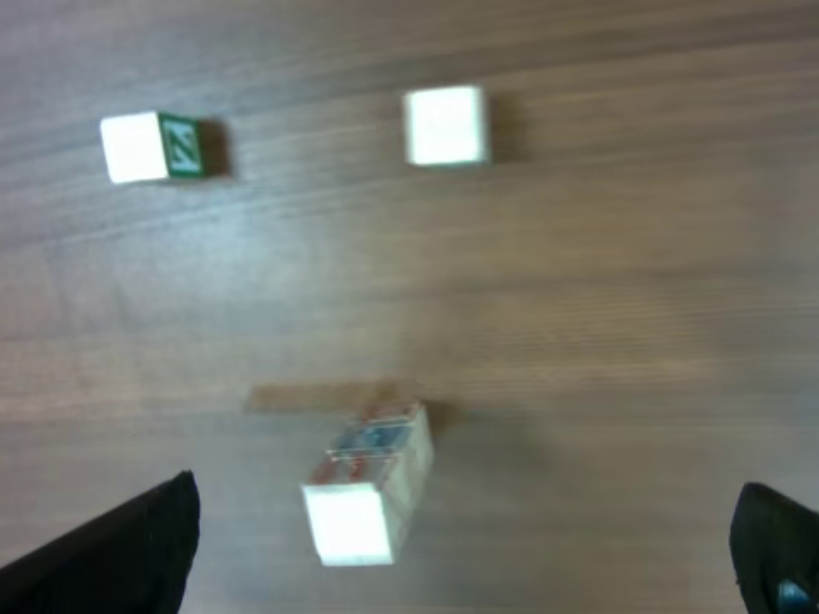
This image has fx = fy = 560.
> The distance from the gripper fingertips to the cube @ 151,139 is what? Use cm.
The gap is 24.8 centimeters.
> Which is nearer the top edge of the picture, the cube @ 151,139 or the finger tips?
The cube @ 151,139 is nearer the top of the picture than the finger tips.
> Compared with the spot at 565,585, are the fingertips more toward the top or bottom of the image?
The fingertips are closer to the top edge than the spot at 565,585.
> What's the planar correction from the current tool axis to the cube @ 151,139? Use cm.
It's 14.9 centimeters left and 3.5 centimeters up in the gripper's frame.
